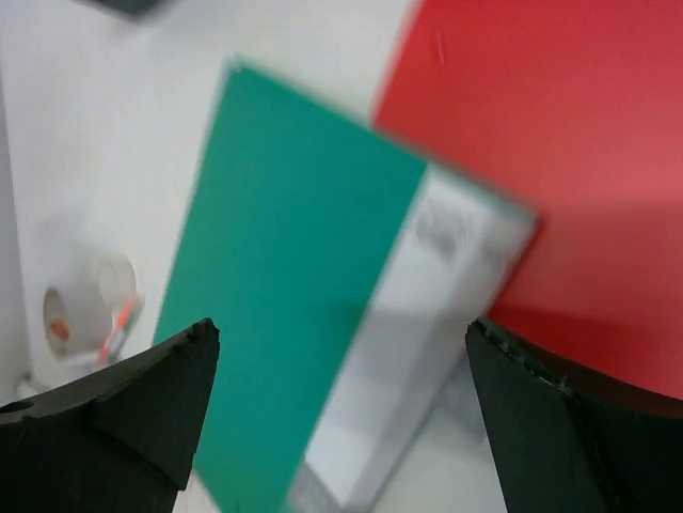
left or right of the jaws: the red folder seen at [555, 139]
Right.
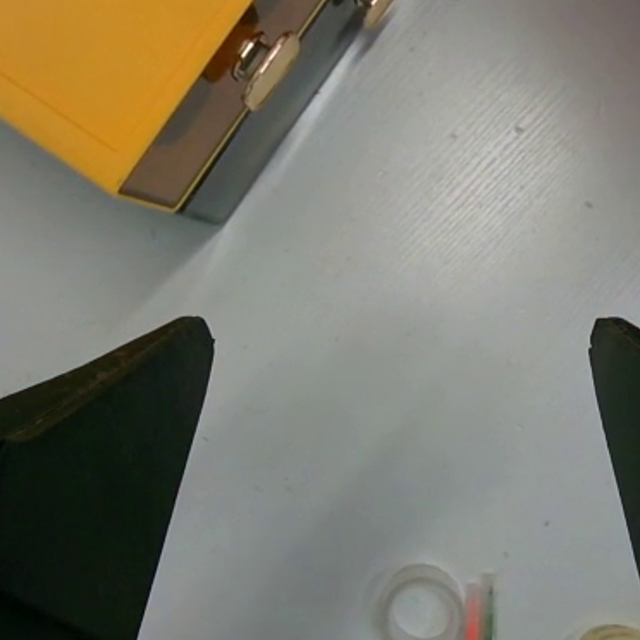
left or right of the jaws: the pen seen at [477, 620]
Right.
